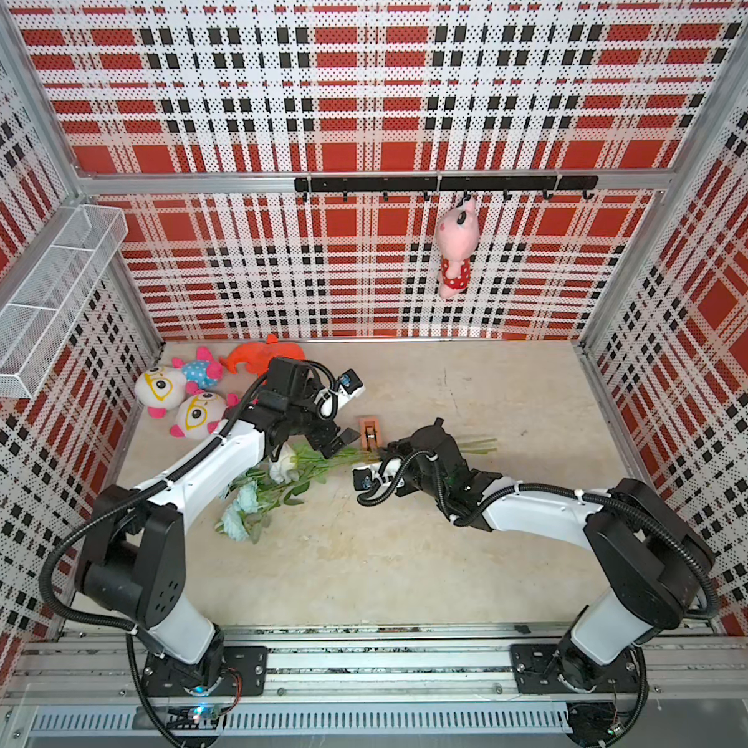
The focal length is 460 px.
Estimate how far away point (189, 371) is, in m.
1.096
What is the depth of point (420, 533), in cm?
90.7
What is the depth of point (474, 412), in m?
1.097
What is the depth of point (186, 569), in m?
0.497
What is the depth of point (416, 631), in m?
0.818
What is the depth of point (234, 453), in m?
0.573
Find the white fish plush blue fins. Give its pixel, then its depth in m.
(159, 388), 1.046 m
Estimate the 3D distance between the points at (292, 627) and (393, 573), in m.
0.206
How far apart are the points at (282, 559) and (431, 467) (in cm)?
37.6
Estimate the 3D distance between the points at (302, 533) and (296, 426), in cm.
28.4
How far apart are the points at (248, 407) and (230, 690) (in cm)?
46.1
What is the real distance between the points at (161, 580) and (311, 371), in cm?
36.5
